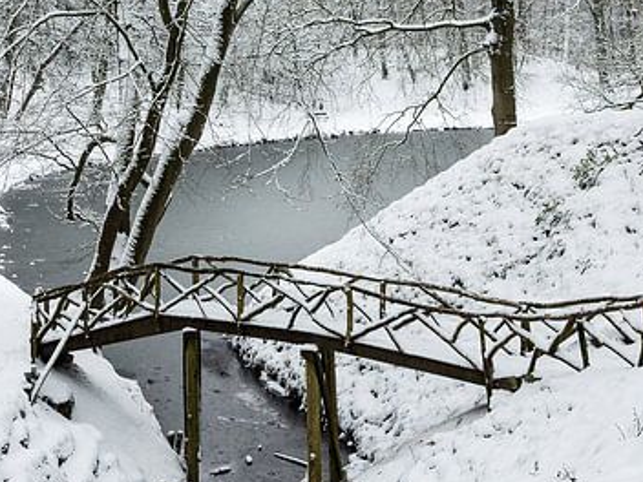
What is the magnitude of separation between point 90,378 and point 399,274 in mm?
5951

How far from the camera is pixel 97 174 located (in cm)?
1829

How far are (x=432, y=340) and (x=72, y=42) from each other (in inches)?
261

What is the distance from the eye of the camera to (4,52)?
33.3 feet

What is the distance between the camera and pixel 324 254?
1821cm

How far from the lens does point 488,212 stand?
15.8m

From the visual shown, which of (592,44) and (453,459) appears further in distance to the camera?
(592,44)

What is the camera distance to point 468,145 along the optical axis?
31.9m

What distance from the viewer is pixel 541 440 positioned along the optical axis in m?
8.53

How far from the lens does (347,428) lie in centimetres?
1338

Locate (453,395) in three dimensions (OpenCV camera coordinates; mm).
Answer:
(1790, 2093, 11762)

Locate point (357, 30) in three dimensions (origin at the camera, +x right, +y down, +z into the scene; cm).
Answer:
(56, -342, 1336)

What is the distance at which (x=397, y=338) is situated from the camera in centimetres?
1135

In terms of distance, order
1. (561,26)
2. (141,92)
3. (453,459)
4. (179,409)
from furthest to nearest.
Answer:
(561,26)
(179,409)
(141,92)
(453,459)

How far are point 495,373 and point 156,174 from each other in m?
5.26

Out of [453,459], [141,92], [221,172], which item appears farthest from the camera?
[221,172]

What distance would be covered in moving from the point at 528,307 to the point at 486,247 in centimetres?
485

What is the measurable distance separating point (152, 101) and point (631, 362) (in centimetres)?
645

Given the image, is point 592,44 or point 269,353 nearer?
point 269,353

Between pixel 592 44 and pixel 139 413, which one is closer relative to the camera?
pixel 139 413

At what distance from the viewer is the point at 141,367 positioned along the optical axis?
1625 cm

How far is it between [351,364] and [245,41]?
5.74 meters

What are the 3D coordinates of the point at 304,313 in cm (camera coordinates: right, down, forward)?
(-27, 102, 1212)
